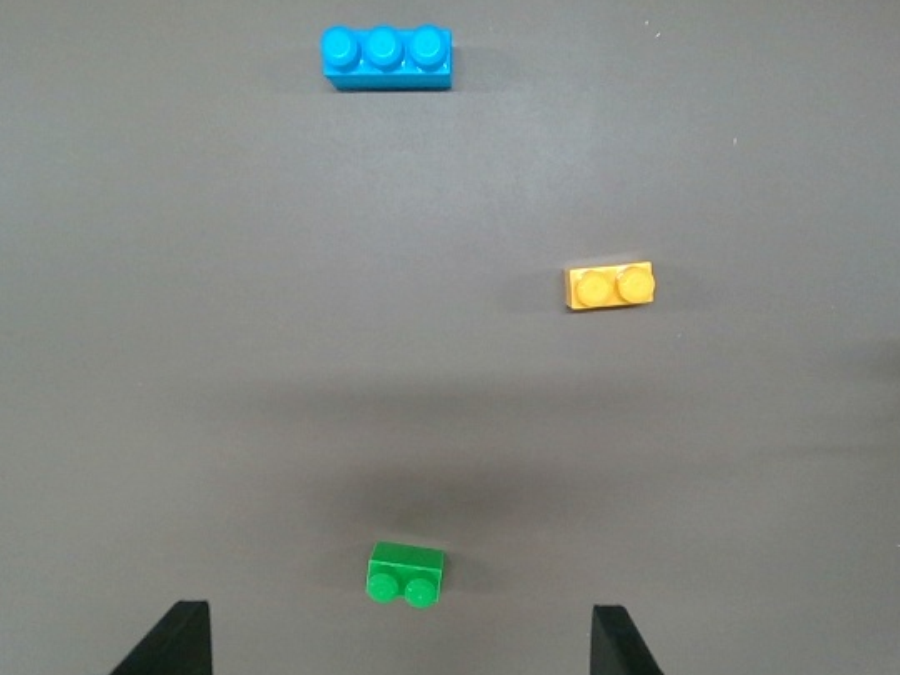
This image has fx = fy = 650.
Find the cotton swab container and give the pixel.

I can't tell, because I don't see any cotton swab container.

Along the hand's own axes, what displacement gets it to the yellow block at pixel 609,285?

132 millimetres to the right, 100 millimetres up, 330 millimetres forward

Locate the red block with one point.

I can't find the red block in this picture.

